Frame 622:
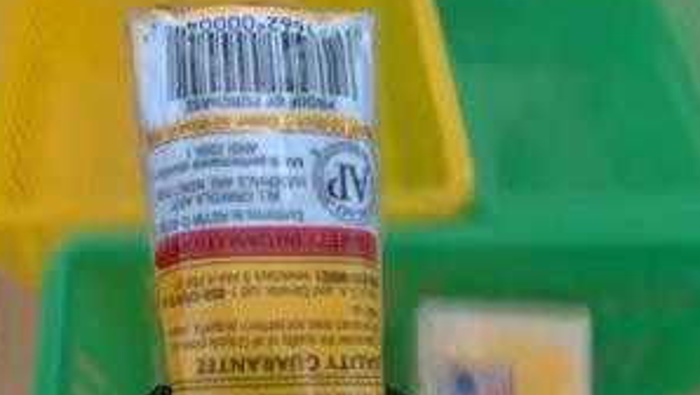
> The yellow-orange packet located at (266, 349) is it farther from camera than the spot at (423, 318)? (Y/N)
N.
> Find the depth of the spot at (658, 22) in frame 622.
The camera's distance to the spot at (658, 22) in frame 622 comes out to 0.281 meters.
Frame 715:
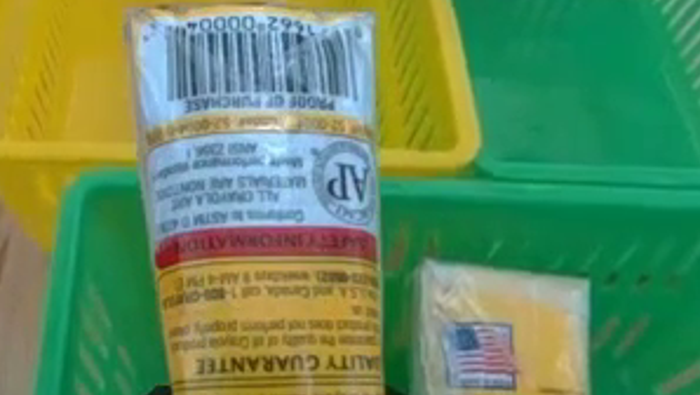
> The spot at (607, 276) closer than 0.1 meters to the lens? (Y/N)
N.
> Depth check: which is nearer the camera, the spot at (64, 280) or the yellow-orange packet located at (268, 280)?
Of the spot at (64, 280) and the yellow-orange packet located at (268, 280), the shallower in depth is the yellow-orange packet located at (268, 280).
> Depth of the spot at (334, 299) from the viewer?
Seen from the camera, the spot at (334, 299) lies at a depth of 0.088 meters.
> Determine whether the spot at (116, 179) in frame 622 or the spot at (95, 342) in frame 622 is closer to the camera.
The spot at (116, 179) in frame 622 and the spot at (95, 342) in frame 622 differ in depth, and the closer of them is the spot at (95, 342) in frame 622.
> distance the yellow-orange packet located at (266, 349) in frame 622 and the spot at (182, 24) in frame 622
Measured point to point, the yellow-orange packet located at (266, 349) in frame 622 and the spot at (182, 24) in frame 622 are 0.039 meters apart.
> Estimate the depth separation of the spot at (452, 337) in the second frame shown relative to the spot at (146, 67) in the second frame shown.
The range offset of the spot at (452, 337) in the second frame shown beyond the spot at (146, 67) in the second frame shown is 0.065 meters.
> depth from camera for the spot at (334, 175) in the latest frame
The camera depth at the spot at (334, 175) in the latest frame is 0.091 meters.
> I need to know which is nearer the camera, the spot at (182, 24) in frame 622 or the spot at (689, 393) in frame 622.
Checking the spot at (182, 24) in frame 622 against the spot at (689, 393) in frame 622, the one with less depth is the spot at (182, 24) in frame 622.
